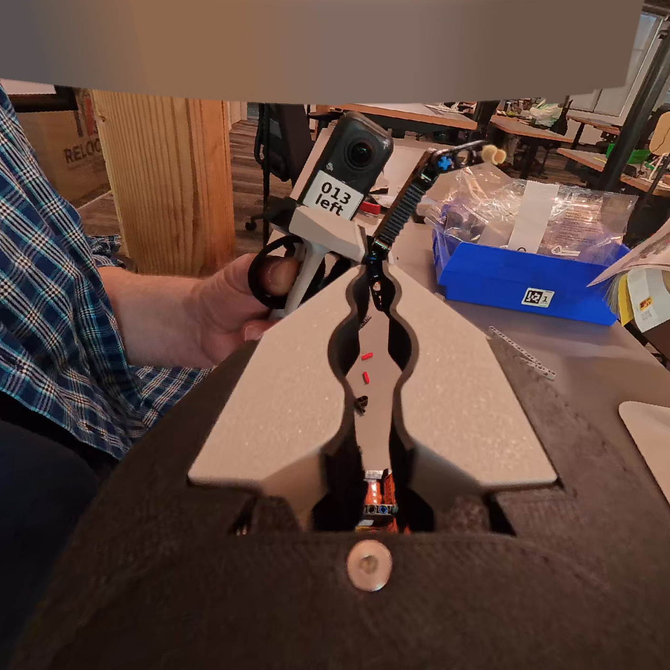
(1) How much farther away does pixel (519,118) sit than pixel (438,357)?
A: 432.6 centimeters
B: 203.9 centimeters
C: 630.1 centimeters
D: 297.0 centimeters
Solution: A: 432.6 centimeters
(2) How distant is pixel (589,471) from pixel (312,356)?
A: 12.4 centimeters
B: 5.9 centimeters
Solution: B: 5.9 centimeters
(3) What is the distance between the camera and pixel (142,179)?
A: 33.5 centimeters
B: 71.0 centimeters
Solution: B: 71.0 centimeters
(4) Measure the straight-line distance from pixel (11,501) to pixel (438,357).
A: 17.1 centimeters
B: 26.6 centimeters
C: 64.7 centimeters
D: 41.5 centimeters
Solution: B: 26.6 centimeters
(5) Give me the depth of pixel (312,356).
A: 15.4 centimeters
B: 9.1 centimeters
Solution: B: 9.1 centimeters
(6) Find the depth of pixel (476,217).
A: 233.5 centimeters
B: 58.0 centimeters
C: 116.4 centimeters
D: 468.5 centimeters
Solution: B: 58.0 centimeters
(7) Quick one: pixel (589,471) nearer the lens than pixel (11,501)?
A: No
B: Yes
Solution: B: Yes
